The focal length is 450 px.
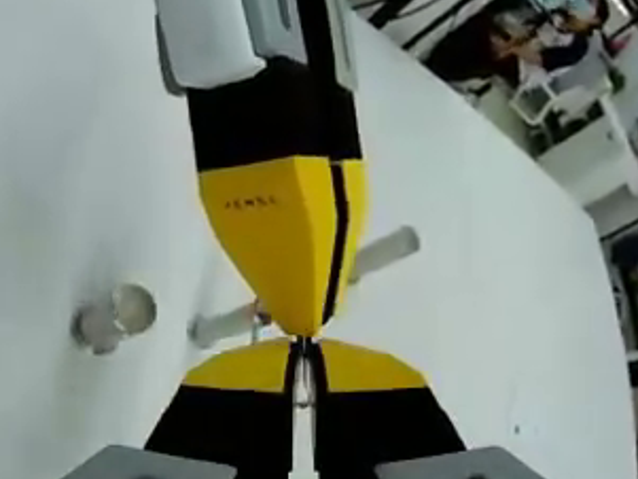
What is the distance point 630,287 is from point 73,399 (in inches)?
175.11

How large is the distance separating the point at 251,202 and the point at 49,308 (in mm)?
157

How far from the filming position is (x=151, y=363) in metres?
0.22

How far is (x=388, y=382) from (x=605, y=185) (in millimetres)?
3675

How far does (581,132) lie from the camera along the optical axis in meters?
2.98

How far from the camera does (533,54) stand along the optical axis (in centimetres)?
204.2

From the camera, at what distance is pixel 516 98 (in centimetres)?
220.4

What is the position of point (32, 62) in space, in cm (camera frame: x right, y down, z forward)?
(-17.7, -10.2, 22.1)

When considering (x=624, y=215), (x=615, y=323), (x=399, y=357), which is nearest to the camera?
(x=399, y=357)

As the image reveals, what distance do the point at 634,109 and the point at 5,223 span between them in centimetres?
595.3

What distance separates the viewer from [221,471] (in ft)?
0.20

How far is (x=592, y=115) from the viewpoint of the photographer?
3.03 m

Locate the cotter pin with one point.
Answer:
(304, 371)

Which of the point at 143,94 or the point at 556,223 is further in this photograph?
the point at 556,223

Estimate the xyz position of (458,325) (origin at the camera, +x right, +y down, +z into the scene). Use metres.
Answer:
(0.133, 0.086, 0.415)

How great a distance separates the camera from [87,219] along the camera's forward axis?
0.727 ft

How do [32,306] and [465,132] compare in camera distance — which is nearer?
[32,306]

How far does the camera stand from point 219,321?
0.22 meters
